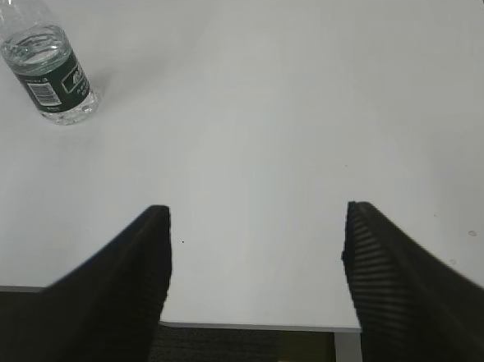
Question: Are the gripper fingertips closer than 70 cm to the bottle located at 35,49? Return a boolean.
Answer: True

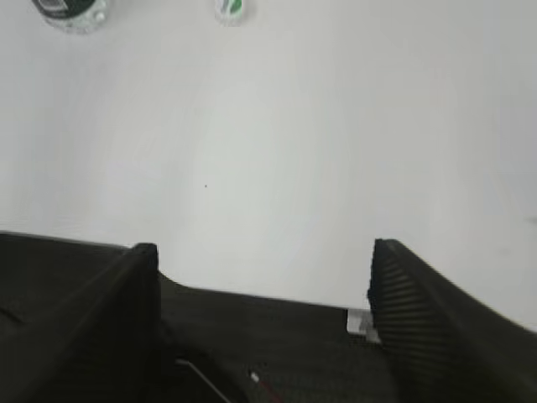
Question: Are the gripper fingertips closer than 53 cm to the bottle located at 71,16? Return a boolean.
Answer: True

